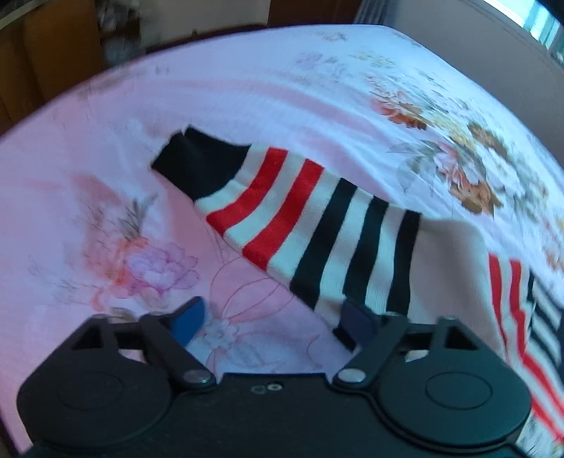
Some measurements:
(1) For this image, determine the depth of the spot at (228, 340).
Solution: 15 cm
(2) I want to know how far the spot at (243, 200) is from the camera.
Solution: 21 cm
(3) Let me know the depth of the spot at (141, 44).
Solution: 132 cm
(4) Looking at this photo, what's the depth of the spot at (231, 283)?
Solution: 17 cm
(5) the spot at (114, 128) or the spot at (185, 73) nearer to camera
Solution: the spot at (114, 128)
